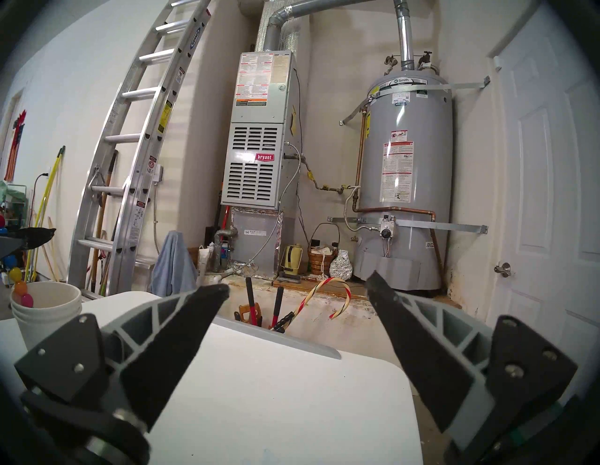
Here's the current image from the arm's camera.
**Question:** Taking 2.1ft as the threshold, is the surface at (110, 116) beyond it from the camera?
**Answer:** Yes

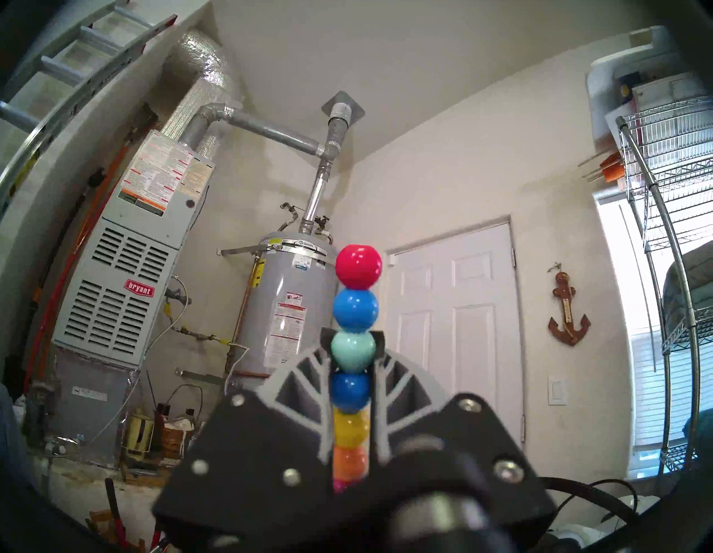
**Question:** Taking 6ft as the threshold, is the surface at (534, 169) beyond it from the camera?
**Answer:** No

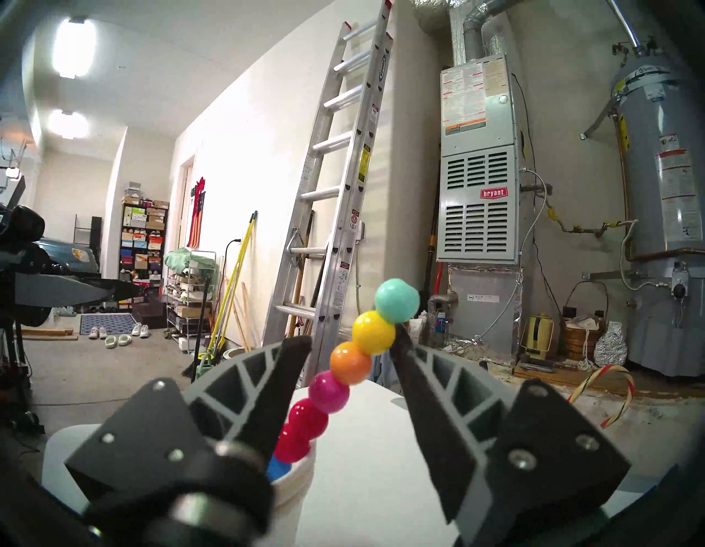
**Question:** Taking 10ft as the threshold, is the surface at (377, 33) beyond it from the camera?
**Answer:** No

